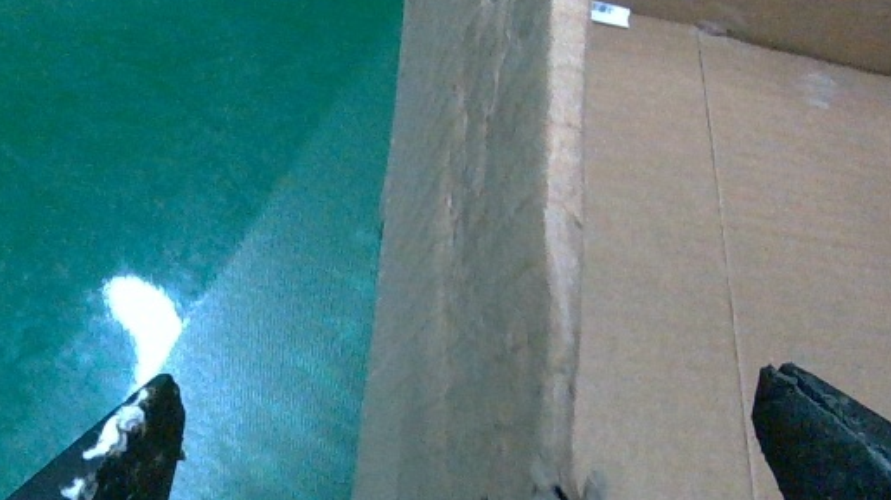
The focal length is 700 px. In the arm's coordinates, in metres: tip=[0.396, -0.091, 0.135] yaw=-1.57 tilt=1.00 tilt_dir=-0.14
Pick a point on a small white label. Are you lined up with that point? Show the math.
Small white label: pixel (606, 14)
Spot straight below the gripper: (479, 397)
Error right in the picture ≈ 0.121 m
Error up in the picture ≈ 0.229 m
Picture right, in the arm's axes = (cos(yaw), sin(yaw)) = (cos(-1.57), sin(-1.57)) = (0.001, -1.000)
Picture up, in the arm's axes = (-sin(yaw), cos(yaw)) = (1.000, 0.001)
Move = error right × picture right + error up × picture up = 0.121 × (0.001, -1.000) + 0.229 × (1.000, 0.001) = (0.229, -0.121) m
Target = tip + move = (0.396, -0.091) + (0.229, -0.121) = (0.625, -0.212) m
Distance to move = √(0.229² + (-0.121)²) = 0.259 m
Lined up (within 0.02 m)? 0.259 ≥ 0.02, so no
